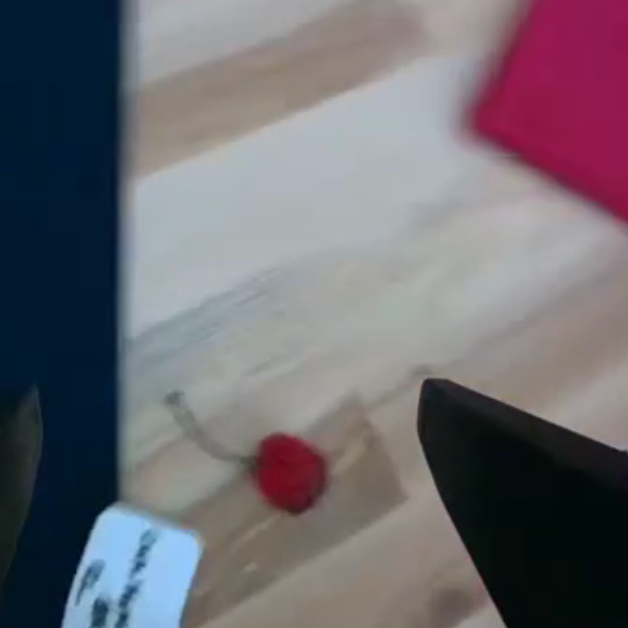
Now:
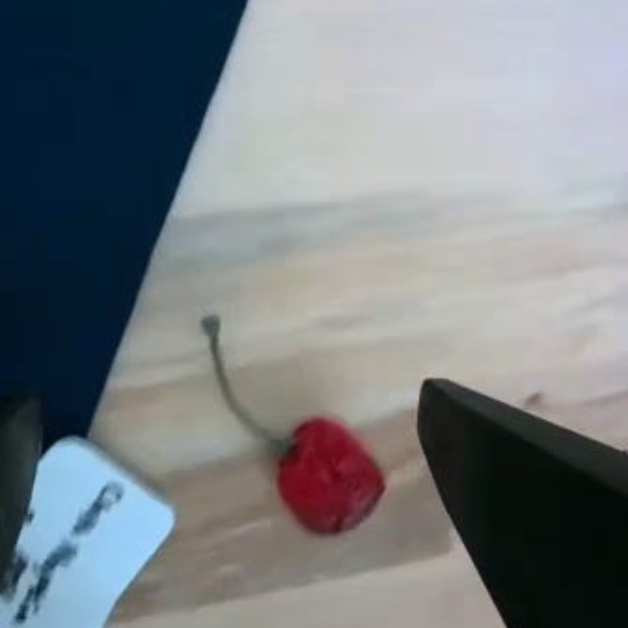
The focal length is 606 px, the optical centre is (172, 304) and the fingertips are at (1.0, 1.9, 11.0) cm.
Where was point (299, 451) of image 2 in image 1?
[264, 461]
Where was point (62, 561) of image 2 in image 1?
[132, 598]
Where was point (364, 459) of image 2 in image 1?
[307, 449]
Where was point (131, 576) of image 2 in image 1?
[186, 594]
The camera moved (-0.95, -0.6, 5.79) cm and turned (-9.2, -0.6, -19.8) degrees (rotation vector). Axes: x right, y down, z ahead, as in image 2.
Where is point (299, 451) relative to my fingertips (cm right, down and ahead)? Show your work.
Same point in image 1: (264, 461)
Lens distortion: small
With the camera's turn undone = (264, 461) rotated by (9.2, 0.6, 19.8) degrees = (227, 384)
Shift in x = 227 − 299 = -72 px
Pixels from centre = 227 − 172 = 55 px
Depth = (focal length × move right − pixels from centre × move ahead) ÷ shift = (606 × (-0.95) − 55 × 5.79) ÷ (-72) = (-575.7 − 318.45) ÷ (-72) = -894.15 ÷ (-72) = 12.4 cm
Right of the camera = (x − centre x) × depth ÷ focal length = (299 − 172) × 12.4 ÷ 606 = 2.6 cm
Down from the camera = (y − centre y) × depth ÷ focal length = (451 − 304) × 12.4 ÷ 606 = 3.0 cm
Offset = (right, down, depth) − fingertips = (2.6, 3.0, 12.4) − (1.0, 1.9, 11.0) = (1.6, 1.1, 1.4) cm
Would closing now pinch that exact spot? maybe
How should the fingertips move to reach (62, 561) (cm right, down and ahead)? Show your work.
Same point in image 1: (132, 598)
Lens distortion: small
With the camera's turn undone = (132, 598) rotated by (9.2, 0.6, 19.8) degrees = (65, 460)
Shift in y = 460 − 561 = -101 px
Pixels from centre = 460 − 304 = 156 px
Depth = (focal length × move down − pixels from centre × move ahead) ÷ shift = (606 × (-0.6) − 156 × 5.79) ÷ (-101) = (-363.6 − 903.24) ÷ (-101) = -1266.84 ÷ (-101) = 12.5 cm
Right of the camera = (x − centre x) × depth ÷ focal length = (62 − 172) × 12.5 ÷ 606 = -2.3 cm
Down from the camera = (y − centre y) × depth ÷ focal length = (561 − 304) × 12.5 ÷ 606 = 5.3 cm
Offset = (right, down, depth) − fingertips = (-2.3, 5.3, 12.5) − (1.0, 1.9, 11.0) = (-3.3, 3.4, 1.5) cm
Would closing now pinch that exact spot? no
